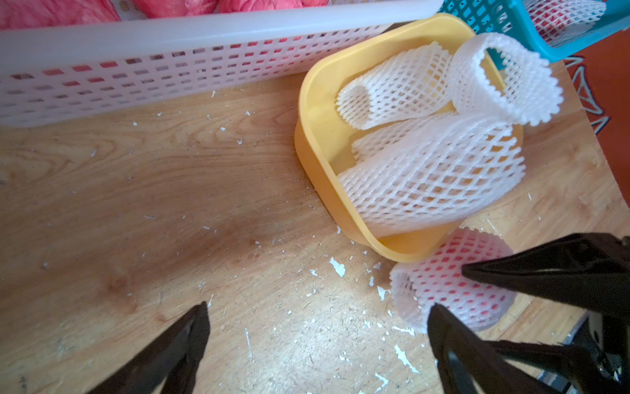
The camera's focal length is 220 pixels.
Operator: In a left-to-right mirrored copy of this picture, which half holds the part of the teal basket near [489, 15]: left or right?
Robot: Left
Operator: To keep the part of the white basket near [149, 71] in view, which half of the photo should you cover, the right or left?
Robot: Right
